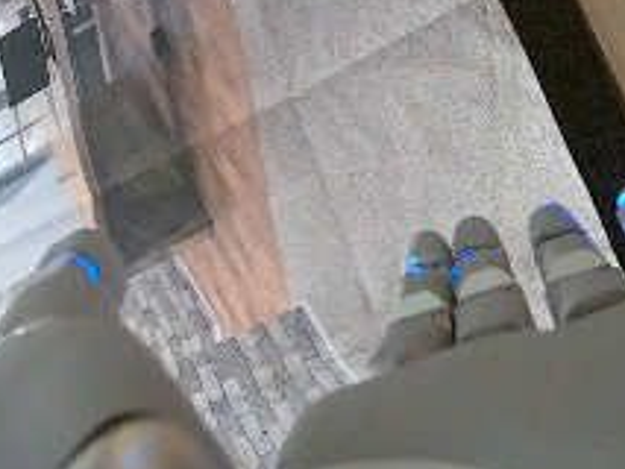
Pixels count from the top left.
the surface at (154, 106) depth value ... 0.63 m
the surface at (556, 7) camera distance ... 0.54 m
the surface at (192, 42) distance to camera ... 0.62 m
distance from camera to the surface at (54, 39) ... 0.67 m
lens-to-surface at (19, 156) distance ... 0.68 m
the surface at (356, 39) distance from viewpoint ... 0.57 m
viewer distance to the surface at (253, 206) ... 0.59 m
